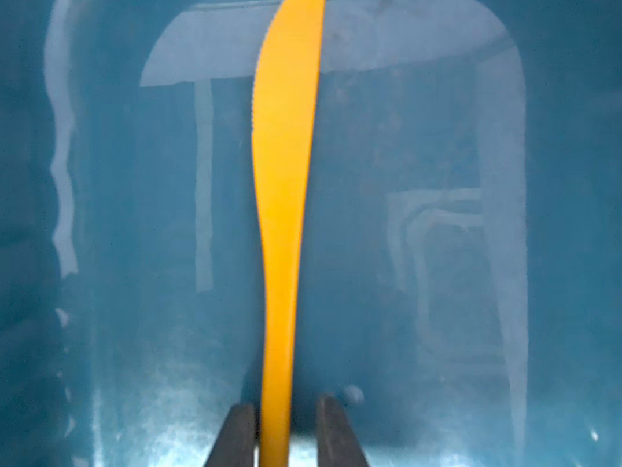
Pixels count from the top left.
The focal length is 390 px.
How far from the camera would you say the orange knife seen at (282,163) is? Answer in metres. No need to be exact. I'd say 0.08m.
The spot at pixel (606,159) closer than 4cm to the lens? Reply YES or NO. NO
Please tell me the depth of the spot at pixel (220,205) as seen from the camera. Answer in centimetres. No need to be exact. 9cm or so.
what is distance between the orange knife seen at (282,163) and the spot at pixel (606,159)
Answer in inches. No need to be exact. ~3in
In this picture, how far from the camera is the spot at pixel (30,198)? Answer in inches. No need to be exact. That's 3in.
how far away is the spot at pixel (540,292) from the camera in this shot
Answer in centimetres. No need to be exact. I'd say 9cm.
